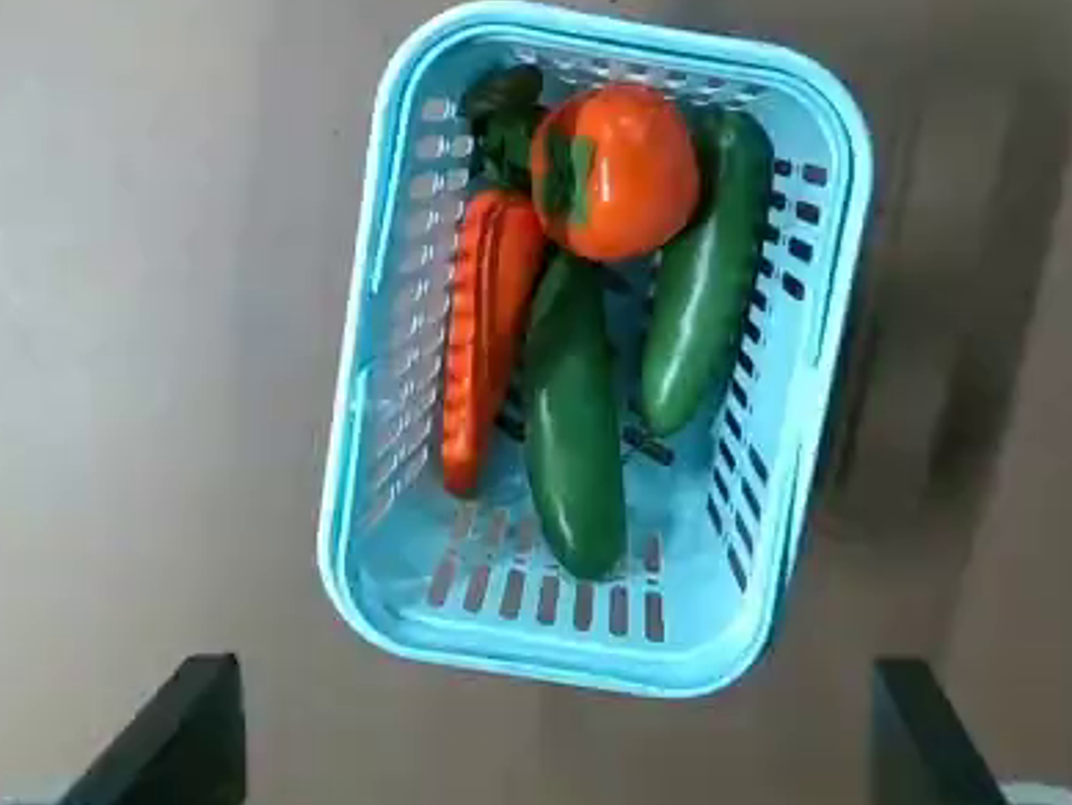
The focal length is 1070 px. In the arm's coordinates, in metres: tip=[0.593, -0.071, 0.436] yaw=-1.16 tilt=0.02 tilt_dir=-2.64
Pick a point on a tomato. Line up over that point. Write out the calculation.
Tomato: pixel (615, 172)
Where the gripper would land: (608, 299)
Error right in the picture ≈ 0.005 m
Error up in the picture ≈ 0.066 m
Picture right, in the arm's axes = (cos(yaw), sin(yaw)) = (cos(-1.16), sin(-1.16)) = (0.399, -0.917)
Picture up, in the arm's axes = (-sin(yaw), cos(yaw)) = (0.917, 0.399)
Move = error right · picture right + error up · picture up = 0.005 · (0.399, -0.917) + 0.066 · (0.917, 0.399) = (0.063, 0.022) m
Goal = tip + move = (0.593, -0.071) + (0.063, 0.022) = (0.656, -0.049) m
Length of the move = √(0.063² + 0.022²) = 0.067 m
Lined up already (within 0.02 m)? 0.067 ≥ 0.02, so no
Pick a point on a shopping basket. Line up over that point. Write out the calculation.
Shopping basket: pixel (376, 536)
Where the gripper would land: (608, 299)
Error right in the picture ≈ -0.107 m
Error up in the picture ≈ -0.098 m
Picture right, in the arm's axes = (cos(yaw), sin(yaw)) = (cos(-1.16), sin(-1.16)) = (0.399, -0.917)
Picture up, in the arm's axes = (-sin(yaw), cos(yaw)) = (0.917, 0.399)
Move = error right · picture right + error up · picture up = -0.107 · (0.399, -0.917) + (-0.098) · (0.917, 0.399) = (-0.133, 0.059) m
Goal = tip + move = (0.593, -0.071) + (-0.133, 0.059) = (0.460, -0.012) m
Length of the move = √((-0.133)² + 0.059²) = 0.145 m
Lined up already (within 0.02 m)? 0.145 ≥ 0.02, so no
